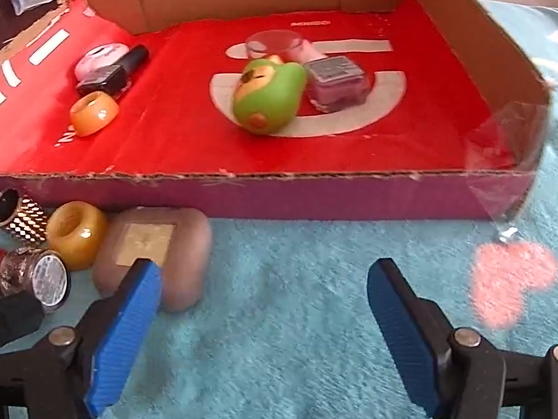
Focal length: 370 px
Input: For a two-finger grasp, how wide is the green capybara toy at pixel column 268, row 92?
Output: 3.5cm
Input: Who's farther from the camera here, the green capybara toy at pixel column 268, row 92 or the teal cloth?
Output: the green capybara toy
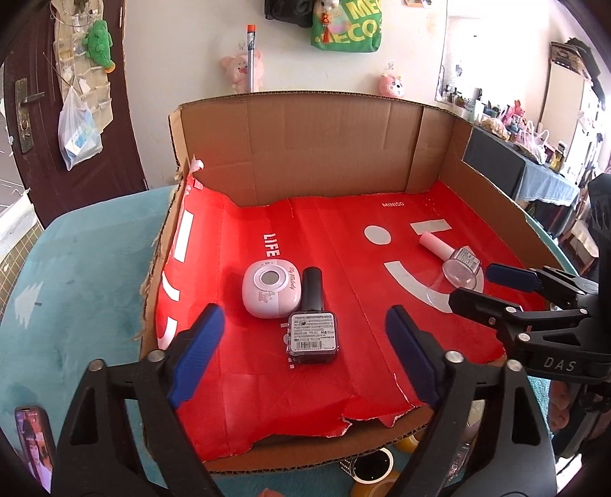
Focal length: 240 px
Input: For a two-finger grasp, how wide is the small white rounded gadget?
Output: 4.5cm
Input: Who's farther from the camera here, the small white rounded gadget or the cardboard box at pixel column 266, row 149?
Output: the cardboard box
